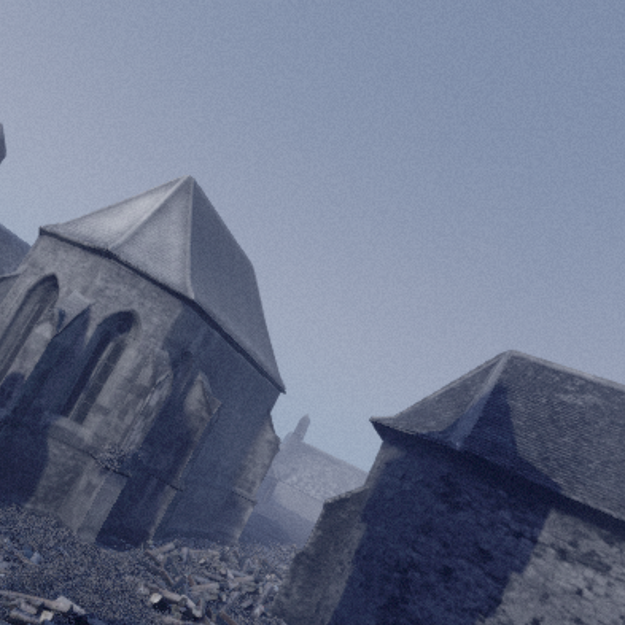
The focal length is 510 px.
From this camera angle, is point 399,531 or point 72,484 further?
point 399,531

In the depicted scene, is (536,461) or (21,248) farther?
(21,248)

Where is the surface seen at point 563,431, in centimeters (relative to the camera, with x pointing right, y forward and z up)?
(735, 1550, -360)

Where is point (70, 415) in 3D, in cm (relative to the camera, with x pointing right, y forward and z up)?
(-705, 1408, -304)

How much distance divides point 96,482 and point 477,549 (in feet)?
34.3

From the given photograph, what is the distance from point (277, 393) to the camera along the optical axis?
24.1 m

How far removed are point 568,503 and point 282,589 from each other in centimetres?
884

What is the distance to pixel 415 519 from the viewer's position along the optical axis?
14646 millimetres

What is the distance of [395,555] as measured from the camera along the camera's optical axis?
569 inches

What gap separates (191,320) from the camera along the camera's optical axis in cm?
1616

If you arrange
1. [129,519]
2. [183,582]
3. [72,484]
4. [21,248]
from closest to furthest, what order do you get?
[183,582]
[72,484]
[129,519]
[21,248]

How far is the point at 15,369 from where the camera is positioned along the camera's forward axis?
12372 millimetres

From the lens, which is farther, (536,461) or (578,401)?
(578,401)

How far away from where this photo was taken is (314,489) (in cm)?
6634

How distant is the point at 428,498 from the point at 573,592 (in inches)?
158

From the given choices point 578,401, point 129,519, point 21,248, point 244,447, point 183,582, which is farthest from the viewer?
point 21,248

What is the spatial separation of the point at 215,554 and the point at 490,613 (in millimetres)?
9781

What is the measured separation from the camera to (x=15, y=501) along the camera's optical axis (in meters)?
12.8

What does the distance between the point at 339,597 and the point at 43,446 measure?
387 inches

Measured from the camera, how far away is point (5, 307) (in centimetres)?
1447

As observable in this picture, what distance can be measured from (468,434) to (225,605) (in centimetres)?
845

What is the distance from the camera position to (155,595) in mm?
10777

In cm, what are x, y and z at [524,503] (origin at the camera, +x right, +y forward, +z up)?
(564, 1392, -521)
